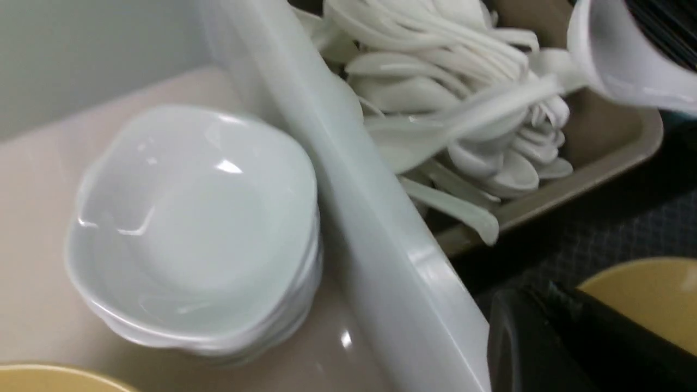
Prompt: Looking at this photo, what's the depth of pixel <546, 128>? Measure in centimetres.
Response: 39.8 centimetres

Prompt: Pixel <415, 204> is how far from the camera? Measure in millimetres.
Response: 340 millimetres

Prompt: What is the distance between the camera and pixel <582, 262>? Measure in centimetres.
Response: 39.0 centimetres

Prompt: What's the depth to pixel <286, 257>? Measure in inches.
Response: 10.2 inches

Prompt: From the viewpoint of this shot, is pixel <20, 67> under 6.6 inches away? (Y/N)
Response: N

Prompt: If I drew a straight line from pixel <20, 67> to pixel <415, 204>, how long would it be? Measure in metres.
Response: 0.305 metres

